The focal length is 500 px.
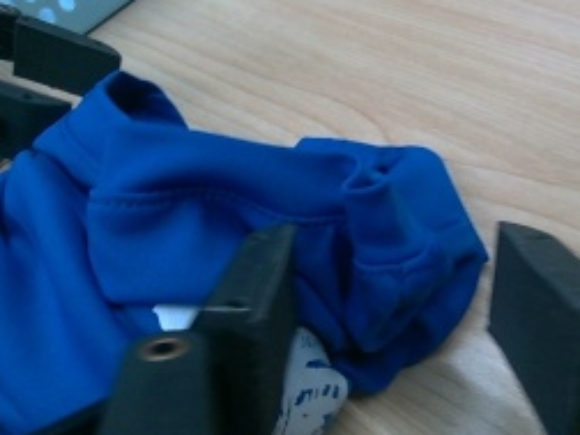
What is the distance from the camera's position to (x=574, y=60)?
7.35 inches

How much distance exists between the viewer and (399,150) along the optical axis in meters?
0.173

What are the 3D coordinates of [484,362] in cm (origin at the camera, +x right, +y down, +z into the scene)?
(5.4, 4.1, 13.3)

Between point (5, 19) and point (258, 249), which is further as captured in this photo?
point (5, 19)

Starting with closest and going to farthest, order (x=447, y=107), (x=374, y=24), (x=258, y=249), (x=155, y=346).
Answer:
(x=155, y=346), (x=258, y=249), (x=447, y=107), (x=374, y=24)

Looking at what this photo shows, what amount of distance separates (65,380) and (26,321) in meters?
0.038

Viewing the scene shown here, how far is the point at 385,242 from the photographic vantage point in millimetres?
112

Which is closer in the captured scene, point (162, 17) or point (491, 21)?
point (491, 21)

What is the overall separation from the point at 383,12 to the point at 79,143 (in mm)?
180

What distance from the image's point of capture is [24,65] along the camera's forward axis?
0.718 feet

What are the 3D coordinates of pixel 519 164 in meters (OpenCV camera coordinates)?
(0.081, -0.019, 0.168)

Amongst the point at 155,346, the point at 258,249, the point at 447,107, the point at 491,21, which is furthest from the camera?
the point at 491,21

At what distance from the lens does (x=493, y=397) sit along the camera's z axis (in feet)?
0.418

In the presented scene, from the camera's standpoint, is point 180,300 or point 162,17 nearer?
point 180,300

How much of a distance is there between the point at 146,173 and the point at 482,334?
0.100m

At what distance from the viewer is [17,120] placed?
0.170 metres

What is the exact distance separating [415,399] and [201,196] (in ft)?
0.264

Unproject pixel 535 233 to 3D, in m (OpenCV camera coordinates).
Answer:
(0.046, 0.003, 0.088)

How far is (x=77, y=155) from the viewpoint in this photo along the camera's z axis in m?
0.130

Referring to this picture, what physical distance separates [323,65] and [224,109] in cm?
5.3

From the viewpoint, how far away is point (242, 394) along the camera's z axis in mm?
73

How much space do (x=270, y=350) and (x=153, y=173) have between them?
4.8 cm

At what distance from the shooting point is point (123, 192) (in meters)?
0.106
